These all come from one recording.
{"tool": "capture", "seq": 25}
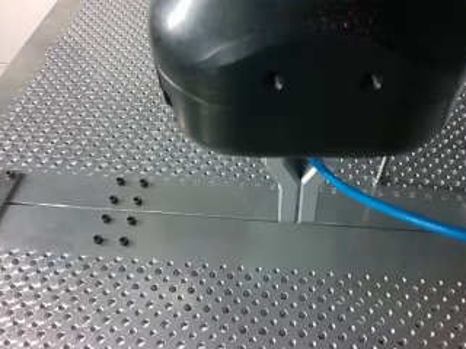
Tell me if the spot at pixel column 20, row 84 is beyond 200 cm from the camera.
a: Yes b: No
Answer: b
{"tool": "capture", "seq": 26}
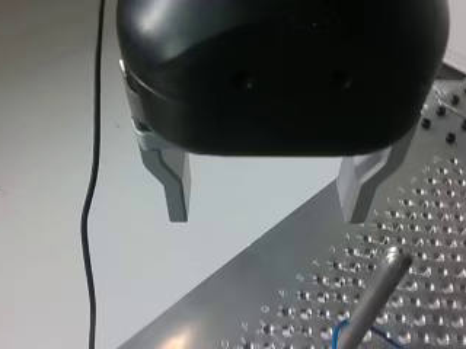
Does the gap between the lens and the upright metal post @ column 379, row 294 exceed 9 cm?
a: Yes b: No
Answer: a
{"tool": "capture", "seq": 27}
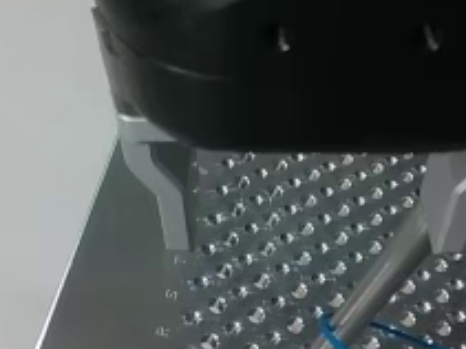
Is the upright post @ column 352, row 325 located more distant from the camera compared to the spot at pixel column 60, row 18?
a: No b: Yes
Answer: a
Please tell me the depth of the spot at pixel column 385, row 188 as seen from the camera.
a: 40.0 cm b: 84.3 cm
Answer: a
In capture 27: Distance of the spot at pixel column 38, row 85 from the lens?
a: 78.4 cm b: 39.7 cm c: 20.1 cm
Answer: b
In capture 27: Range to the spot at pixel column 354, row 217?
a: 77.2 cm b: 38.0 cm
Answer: b
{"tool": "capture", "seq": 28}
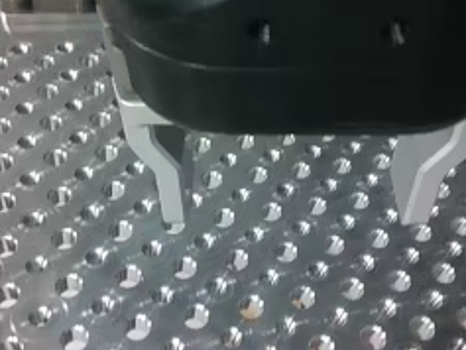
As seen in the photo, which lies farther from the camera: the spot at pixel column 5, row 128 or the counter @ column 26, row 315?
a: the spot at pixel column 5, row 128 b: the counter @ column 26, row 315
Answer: a
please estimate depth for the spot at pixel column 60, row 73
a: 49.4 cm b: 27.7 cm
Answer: b
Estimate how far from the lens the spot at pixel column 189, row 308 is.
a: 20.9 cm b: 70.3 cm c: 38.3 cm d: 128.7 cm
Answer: a
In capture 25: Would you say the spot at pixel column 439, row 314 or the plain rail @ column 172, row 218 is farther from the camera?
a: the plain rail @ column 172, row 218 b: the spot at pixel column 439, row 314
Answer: a
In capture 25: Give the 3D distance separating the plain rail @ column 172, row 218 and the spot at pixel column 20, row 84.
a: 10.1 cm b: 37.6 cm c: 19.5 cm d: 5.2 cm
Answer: b
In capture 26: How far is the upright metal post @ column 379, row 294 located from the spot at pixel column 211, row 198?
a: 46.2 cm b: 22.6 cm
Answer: b
